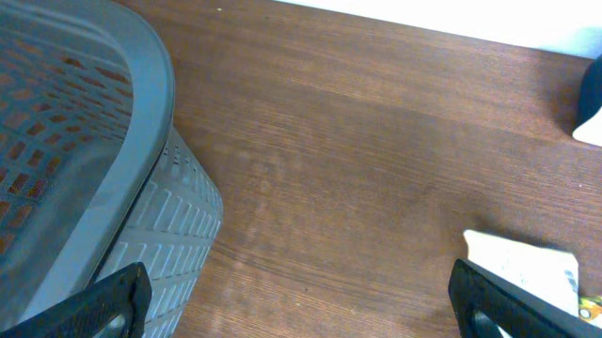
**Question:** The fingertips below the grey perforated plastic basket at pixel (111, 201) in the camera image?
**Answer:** Yes.

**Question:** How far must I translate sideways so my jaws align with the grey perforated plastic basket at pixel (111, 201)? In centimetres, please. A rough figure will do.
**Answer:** left by 8

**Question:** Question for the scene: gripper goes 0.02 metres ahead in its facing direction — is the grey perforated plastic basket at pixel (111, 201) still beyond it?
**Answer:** Yes.

